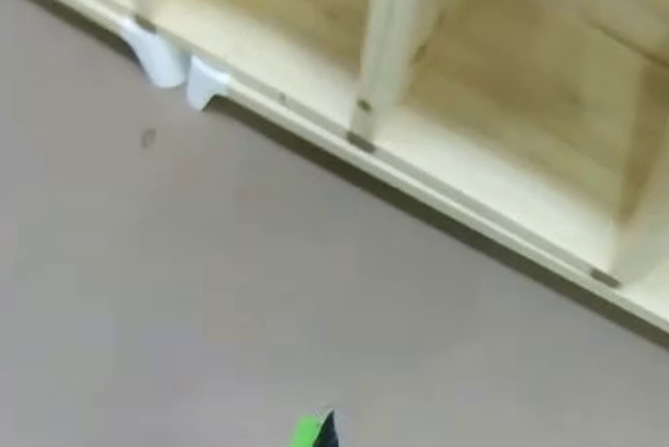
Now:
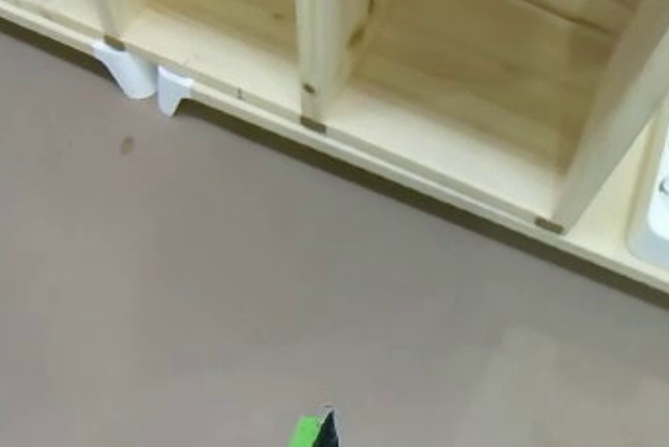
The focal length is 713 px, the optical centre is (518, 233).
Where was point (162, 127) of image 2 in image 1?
[188, 121]
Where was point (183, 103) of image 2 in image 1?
[216, 99]
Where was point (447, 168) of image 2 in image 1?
[505, 206]
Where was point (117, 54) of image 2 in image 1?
[146, 36]
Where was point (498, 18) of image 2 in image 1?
[568, 44]
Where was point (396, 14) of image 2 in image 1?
[459, 27]
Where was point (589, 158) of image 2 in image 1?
[668, 219]
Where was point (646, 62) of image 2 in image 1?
out of view
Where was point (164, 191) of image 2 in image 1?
[185, 194]
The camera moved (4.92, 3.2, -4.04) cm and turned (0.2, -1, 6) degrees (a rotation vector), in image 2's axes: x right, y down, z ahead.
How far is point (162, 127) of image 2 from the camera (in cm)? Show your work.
Match in image 1: (188, 121)
Lens distortion: too large to triangulate
Estimated depth ~ 54.2 cm
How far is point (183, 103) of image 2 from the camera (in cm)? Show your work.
Match in image 1: (216, 99)
Lens distortion: too large to triangulate
Estimated depth ~ 55.5 cm
